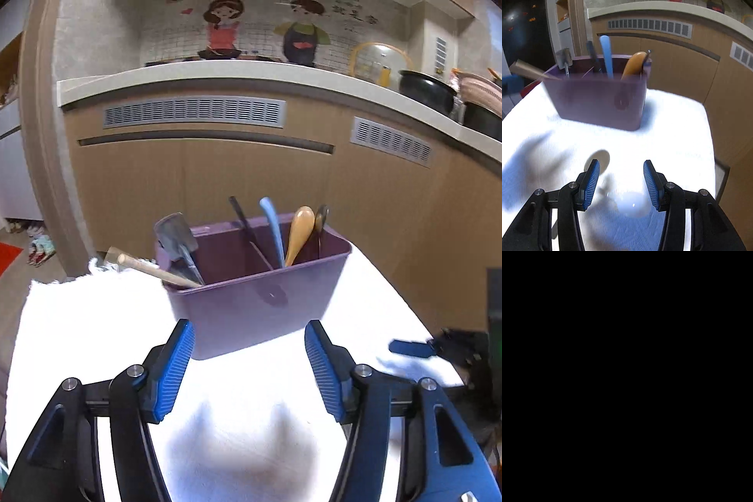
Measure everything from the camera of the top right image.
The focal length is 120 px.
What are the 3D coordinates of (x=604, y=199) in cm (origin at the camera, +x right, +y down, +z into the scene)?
(-2.9, 9.7, 13.3)

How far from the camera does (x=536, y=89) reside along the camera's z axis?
0.342 metres

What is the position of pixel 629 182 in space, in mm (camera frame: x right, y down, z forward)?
(4, 78, 150)

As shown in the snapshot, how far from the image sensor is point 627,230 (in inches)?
4.10

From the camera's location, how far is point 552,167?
158 millimetres

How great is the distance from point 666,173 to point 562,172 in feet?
0.518

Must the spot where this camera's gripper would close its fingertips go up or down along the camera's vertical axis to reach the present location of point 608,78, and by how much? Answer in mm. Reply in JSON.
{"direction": "up", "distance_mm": 99}

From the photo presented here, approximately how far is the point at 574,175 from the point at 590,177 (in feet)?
0.299

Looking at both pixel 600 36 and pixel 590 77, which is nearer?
pixel 590 77

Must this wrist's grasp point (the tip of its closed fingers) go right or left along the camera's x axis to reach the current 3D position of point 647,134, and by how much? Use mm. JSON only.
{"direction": "right", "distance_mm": 42}

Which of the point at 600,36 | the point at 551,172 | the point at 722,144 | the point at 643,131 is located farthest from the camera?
the point at 600,36

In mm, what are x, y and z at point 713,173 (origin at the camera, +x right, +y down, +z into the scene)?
(149, 79, 151)

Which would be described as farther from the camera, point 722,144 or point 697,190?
point 722,144

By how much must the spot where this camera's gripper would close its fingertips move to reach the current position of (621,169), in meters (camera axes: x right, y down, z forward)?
(-0.002, 0.021, 0.036)

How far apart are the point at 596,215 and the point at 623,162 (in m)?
0.086

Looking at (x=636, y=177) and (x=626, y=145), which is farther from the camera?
(x=626, y=145)

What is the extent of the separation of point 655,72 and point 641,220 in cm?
70.1

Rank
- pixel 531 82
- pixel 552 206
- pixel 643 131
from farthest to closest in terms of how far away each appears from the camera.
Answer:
1. pixel 531 82
2. pixel 643 131
3. pixel 552 206

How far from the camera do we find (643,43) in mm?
567

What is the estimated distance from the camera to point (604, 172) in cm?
15.9

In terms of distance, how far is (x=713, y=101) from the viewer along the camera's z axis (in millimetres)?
479

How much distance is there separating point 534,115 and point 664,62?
63.4 cm

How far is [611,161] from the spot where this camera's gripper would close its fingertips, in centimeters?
4.8

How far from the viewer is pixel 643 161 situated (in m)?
0.172

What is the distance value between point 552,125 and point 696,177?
0.287 m

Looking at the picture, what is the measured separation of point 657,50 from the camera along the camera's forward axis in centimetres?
54.3

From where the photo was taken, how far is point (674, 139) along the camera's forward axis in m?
0.199
